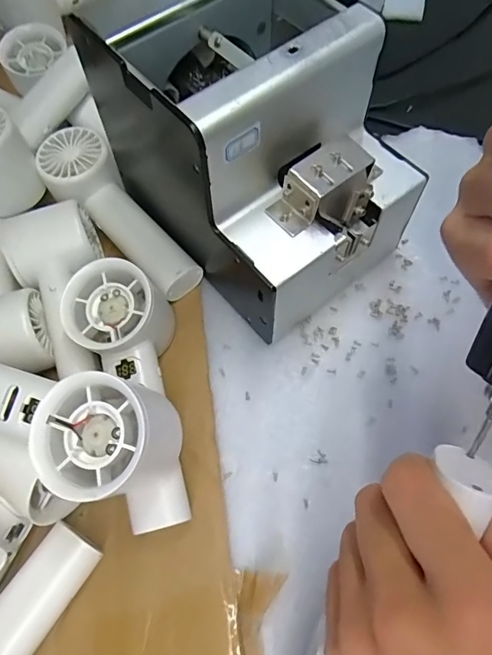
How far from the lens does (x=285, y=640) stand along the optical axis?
238mm

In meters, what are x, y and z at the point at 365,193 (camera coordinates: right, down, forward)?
(0.069, -0.077, 0.265)

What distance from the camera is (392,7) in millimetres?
843

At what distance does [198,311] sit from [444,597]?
0.764ft

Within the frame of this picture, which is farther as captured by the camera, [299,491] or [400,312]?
[400,312]

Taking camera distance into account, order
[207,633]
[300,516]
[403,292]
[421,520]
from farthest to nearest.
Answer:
[403,292], [300,516], [207,633], [421,520]

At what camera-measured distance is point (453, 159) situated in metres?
0.372

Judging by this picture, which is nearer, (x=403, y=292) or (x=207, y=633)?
(x=207, y=633)

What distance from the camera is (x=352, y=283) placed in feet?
1.078

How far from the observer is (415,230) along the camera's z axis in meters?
0.350

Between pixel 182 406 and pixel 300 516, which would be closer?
pixel 300 516

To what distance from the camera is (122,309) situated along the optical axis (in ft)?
0.906

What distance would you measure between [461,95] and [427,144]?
0.272 ft

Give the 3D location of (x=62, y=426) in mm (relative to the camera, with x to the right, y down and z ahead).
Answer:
(-87, 47, 212)

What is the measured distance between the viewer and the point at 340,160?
0.831ft

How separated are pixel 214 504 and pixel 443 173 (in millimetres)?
305

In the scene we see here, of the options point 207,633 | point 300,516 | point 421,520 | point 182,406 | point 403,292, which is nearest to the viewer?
point 421,520

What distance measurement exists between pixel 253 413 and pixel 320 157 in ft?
0.523

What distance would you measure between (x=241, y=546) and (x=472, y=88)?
0.431 meters

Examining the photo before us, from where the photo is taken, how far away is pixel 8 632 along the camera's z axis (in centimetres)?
22.3

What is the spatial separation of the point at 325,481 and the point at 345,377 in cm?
6.9

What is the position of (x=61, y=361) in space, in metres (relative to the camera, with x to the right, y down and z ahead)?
(-0.119, 0.022, 0.289)

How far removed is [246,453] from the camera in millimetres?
284
